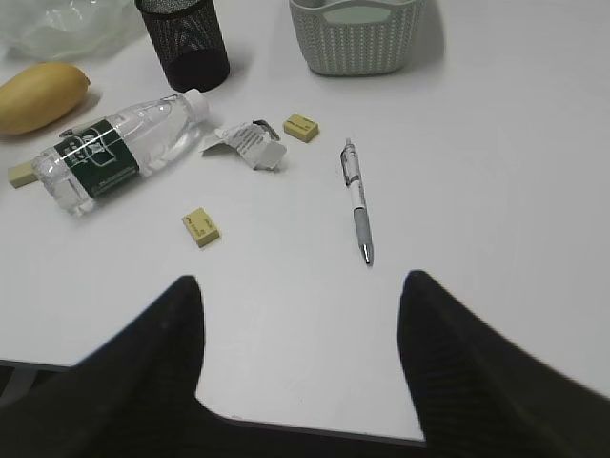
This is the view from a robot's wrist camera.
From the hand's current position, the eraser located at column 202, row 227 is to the left.
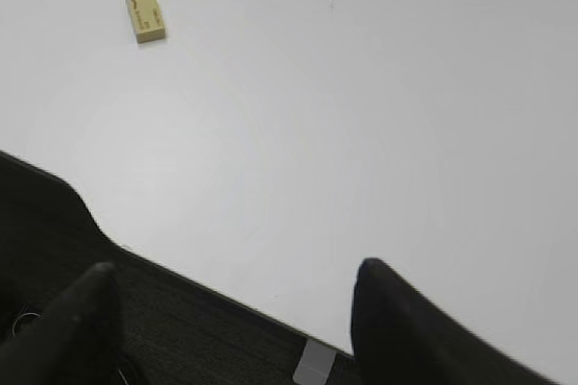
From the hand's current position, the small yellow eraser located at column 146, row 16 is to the left.
